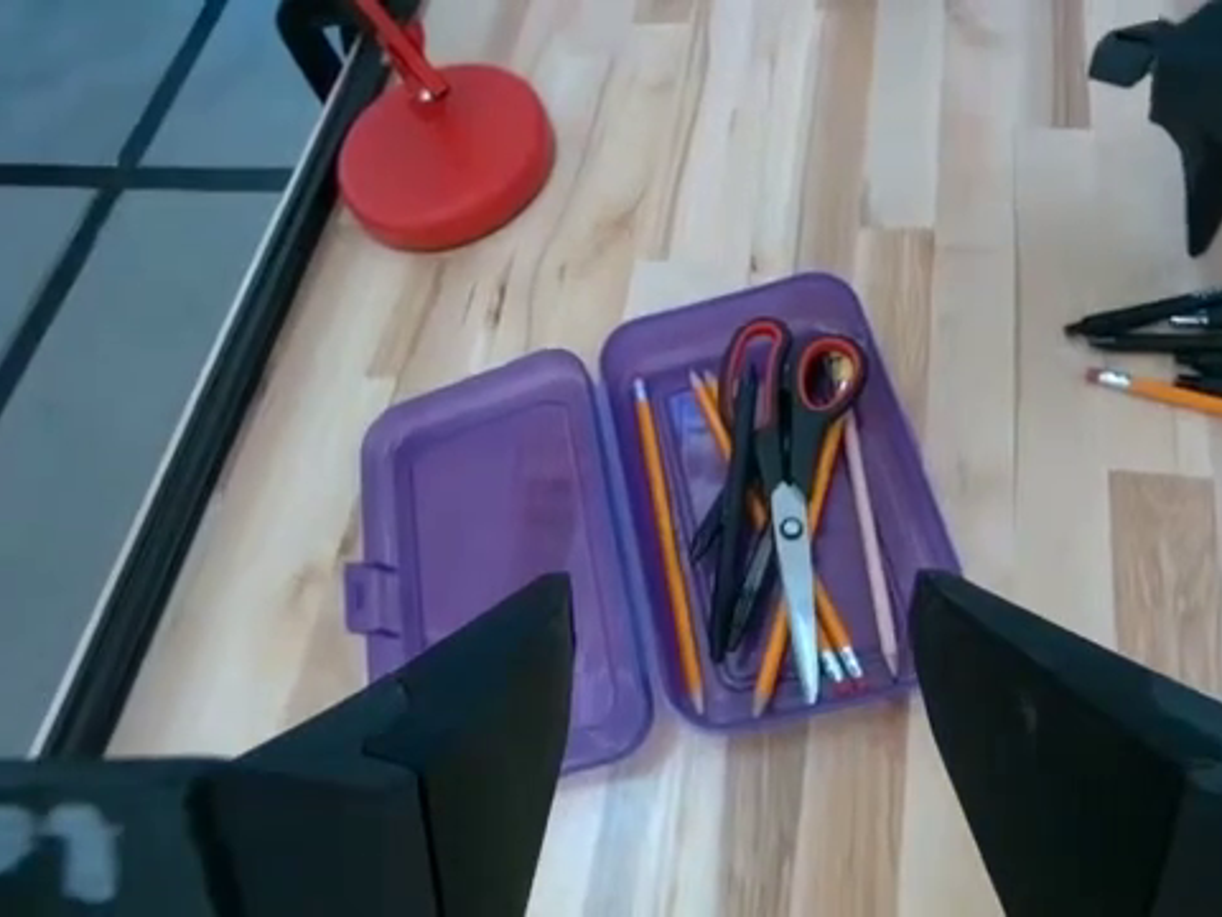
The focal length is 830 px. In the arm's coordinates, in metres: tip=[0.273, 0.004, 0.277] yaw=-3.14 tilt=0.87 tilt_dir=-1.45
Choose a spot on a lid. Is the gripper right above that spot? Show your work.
Lid: pixel (492, 508)
Where the gripper would land: (793, 829)
Offset right in the image ~ -0.151 m
Offset up in the image ~ 0.162 m
Image right, in the arm's axes = (cos(yaw), sin(yaw)) = (cos(-3.14), sin(-3.14)) = (-1.000, -0.002)
Image up, in the arm's axes = (-sin(yaw), cos(yaw)) = (0.002, -1.000)
Move = offset right * image right + offset up * image up = -0.151 * (-1.000, -0.002) + 0.162 * (0.002, -1.000) = (0.151, -0.162) m
New position = tip + move = (0.273, 0.004) + (0.151, -0.162) = (0.424, -0.158) m
Length of the move = sqrt(0.151**2 + (-0.162)**2) = 0.221 m
Lined up (within 0.02 m)? 0.221 >= 0.02, so no
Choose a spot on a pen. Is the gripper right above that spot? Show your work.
Pen: pixel (1108, 322)
Where the gripper would land: (793, 829)
Offset right in the image ~ 0.180 m
Offset up in the image ~ 0.238 m
Image right, in the arm's axes = (cos(yaw), sin(yaw)) = (cos(-3.14), sin(-3.14)) = (-1.000, -0.002)
Image up, in the arm's axes = (-sin(yaw), cos(yaw)) = (0.002, -1.000)
Move = offset right * image right + offset up * image up = 0.180 * (-1.000, -0.002) + 0.238 * (0.002, -1.000) = (-0.180, -0.238) m
New position = tip + move = (0.273, 0.004) + (-0.180, -0.238) = (0.093, -0.234) m
Length of the move = sqrt((-0.180)**2 + (-0.238)**2) = 0.298 m
Lined up (within 0.02 m)? 0.298 >= 0.02, so no
